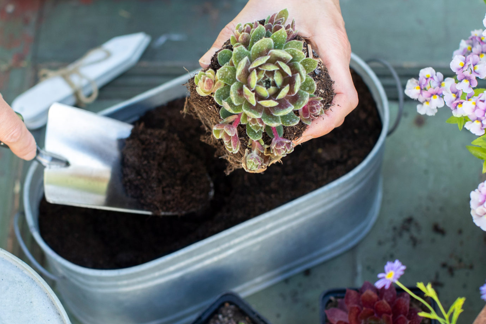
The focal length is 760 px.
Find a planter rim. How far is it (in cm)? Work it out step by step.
Position in the image: (242, 225)
Endpoints: (42, 247), (389, 114)
Size in pixels = √((389 - 42)² + (247 - 114)²) = 372 px
Actual size ≈ 26.1 cm
Depth = focal length · actual size / size in pixels = 760 · 26.1 / 372 = 53.3 cm
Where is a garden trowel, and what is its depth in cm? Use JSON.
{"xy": [63, 148], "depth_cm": 55.8}
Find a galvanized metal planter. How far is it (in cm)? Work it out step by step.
Position in the image: (211, 256)
Endpoints: (59, 294), (379, 185)
Size in pixels = √((379 - 59)² + (294 - 185)²) = 338 px
Actual size ≈ 25.2 cm
Depth = focal length · actual size / size in pixels = 760 · 25.2 / 338 = 56.7 cm
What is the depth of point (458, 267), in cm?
60.5
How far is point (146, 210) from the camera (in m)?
0.59
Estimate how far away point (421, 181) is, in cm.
64.5
